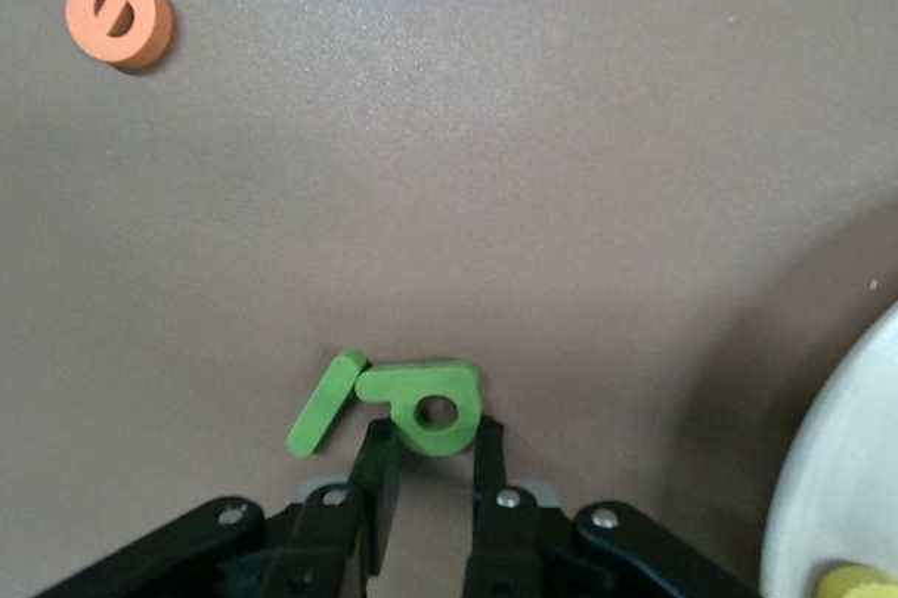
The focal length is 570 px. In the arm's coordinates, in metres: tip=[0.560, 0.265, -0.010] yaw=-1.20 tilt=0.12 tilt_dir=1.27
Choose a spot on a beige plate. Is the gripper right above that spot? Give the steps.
Beige plate: at (885, 455)
Going straight down, the gripper lands at: (438, 458)
Error right in the image ~ 0.115 m
Error up in the image ~ 0.008 m
Image right, in the arm's axes = (cos(yaw), sin(yaw)) = (cos(-1.20), sin(-1.20)) = (0.362, -0.932)
Image up, in the arm's axes = (-sin(yaw), cos(yaw)) = (0.932, 0.362)
Move = error right * image right + error up * image up = 0.115 * (0.362, -0.932) + 0.008 * (0.932, 0.362) = (0.049, -0.104) m
Target = tip + move = (0.560, 0.265) + (0.049, -0.104) = (0.609, 0.161) m
Length of the move = sqrt(0.049**2 + (-0.104)**2) = 0.115 m
Lined up (within 0.02 m)? 0.115 >= 0.02, so no
